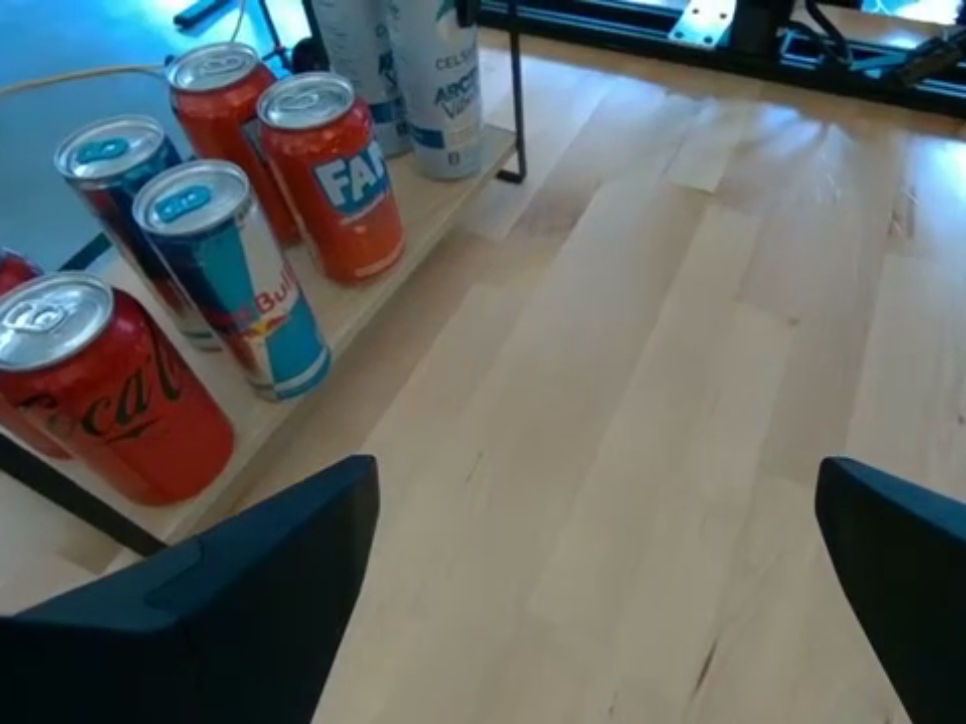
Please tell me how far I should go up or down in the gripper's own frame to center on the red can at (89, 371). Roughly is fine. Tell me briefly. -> You'd move 0.04 m down.
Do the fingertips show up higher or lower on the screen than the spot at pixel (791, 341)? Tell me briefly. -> In the image, the fingertips appear lower than the spot at pixel (791, 341).
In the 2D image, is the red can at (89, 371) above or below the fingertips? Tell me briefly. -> In the 2D image, the red can at (89, 371) is above the fingertips.
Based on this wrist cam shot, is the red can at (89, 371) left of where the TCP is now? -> Yes.
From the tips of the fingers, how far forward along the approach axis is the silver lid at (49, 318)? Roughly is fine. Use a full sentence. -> Measured along the approach axis, the fingertips are short of the silver lid at (49, 318) by 0.16 m.
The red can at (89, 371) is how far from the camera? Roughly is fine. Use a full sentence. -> The camera sees the red can at (89, 371) at a depth of 0.27 m.
